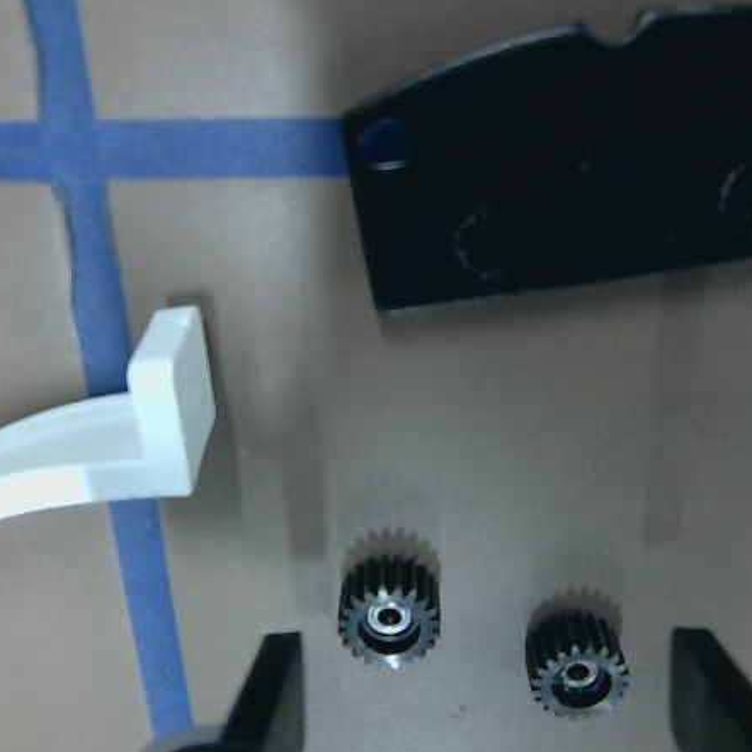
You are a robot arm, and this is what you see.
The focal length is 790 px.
Can you see a flat black plate? Answer: yes
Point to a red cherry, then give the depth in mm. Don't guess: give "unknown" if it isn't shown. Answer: unknown
Any white arc strip in view? Answer: yes
